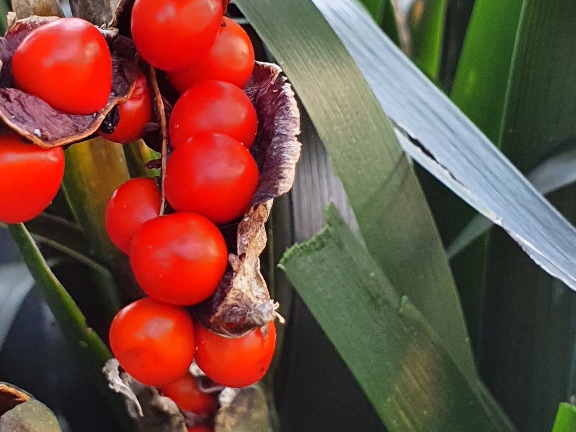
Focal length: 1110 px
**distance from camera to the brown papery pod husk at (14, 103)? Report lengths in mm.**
Maybe 79 mm.

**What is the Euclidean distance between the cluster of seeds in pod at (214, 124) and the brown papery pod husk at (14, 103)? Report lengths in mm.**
Approximately 16 mm.

